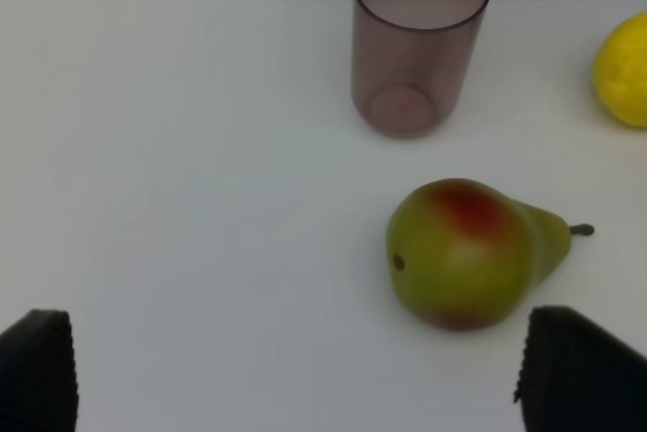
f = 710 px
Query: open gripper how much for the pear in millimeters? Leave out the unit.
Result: 62
